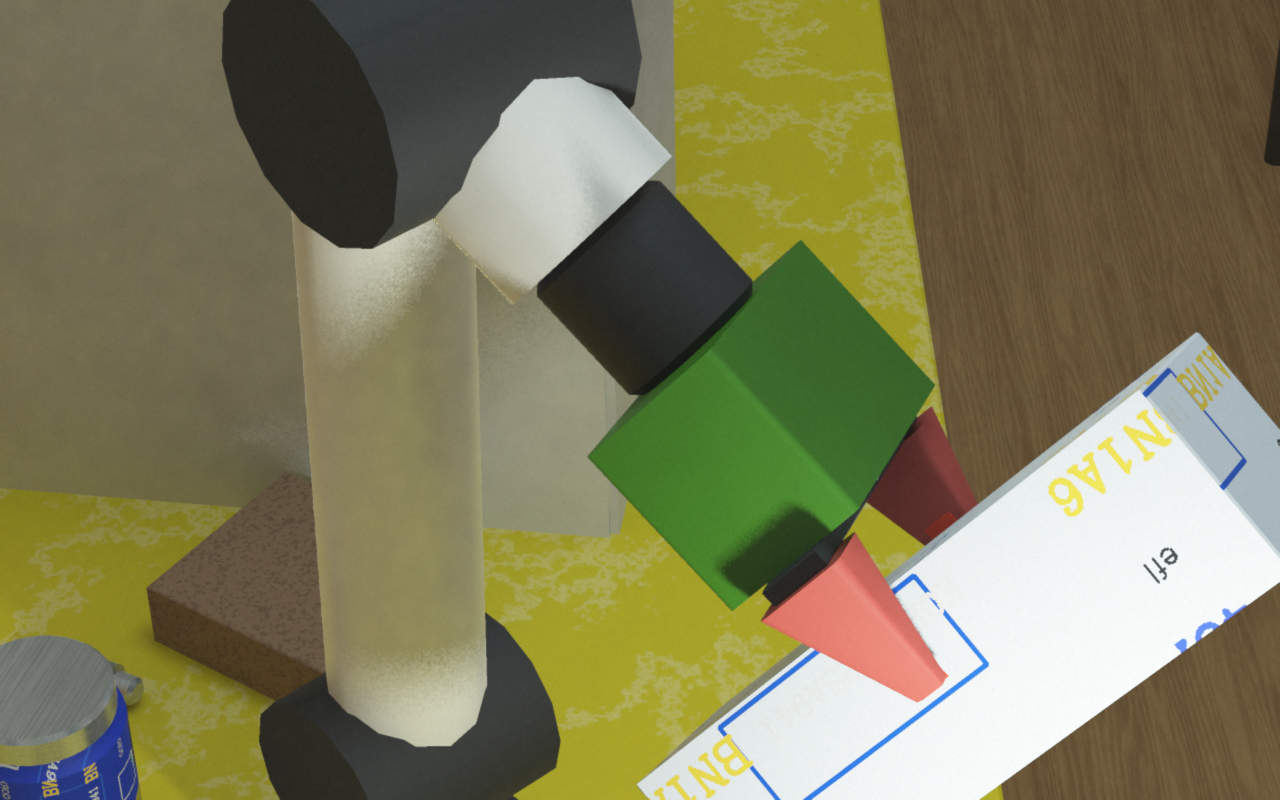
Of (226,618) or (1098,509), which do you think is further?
(226,618)

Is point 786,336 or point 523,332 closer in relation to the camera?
point 786,336

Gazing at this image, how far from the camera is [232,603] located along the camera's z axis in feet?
4.692

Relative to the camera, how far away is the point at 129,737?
4.094 ft

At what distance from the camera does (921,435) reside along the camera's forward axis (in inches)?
37.13

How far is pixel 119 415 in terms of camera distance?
151.4 centimetres

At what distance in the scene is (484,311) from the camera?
4.727 ft

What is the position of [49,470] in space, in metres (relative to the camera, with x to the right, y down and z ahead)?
(-0.300, 0.036, 1.544)

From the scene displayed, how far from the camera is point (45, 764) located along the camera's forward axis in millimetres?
1214

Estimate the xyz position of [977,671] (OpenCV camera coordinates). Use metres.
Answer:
(0.098, 0.079, 0.884)

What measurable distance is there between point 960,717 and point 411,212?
218 mm

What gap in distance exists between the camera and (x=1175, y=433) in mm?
841

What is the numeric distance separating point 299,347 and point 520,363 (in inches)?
4.28

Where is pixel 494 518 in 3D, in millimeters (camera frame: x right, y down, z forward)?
(-73, 59, 1520)

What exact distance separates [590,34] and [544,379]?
58.3cm

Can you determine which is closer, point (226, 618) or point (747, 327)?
point (747, 327)

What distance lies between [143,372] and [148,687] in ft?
0.527

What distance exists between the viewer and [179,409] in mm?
1506

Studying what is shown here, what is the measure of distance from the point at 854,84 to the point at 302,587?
574mm

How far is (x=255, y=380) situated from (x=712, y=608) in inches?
9.84

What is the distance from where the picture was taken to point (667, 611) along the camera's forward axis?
1.473 meters
